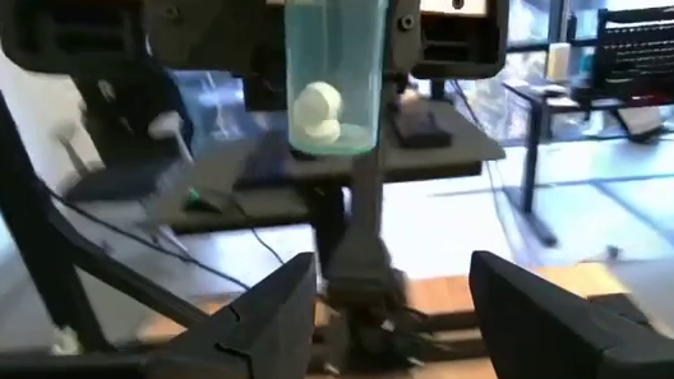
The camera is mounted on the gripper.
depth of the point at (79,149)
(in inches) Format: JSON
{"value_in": 94.3}
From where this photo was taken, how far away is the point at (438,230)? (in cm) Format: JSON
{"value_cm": 246.2}
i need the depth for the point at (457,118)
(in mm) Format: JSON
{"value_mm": 1042}
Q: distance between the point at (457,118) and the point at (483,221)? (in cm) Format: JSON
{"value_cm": 161.4}
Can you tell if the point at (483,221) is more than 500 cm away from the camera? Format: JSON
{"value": false}
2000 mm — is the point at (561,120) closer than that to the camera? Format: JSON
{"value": false}
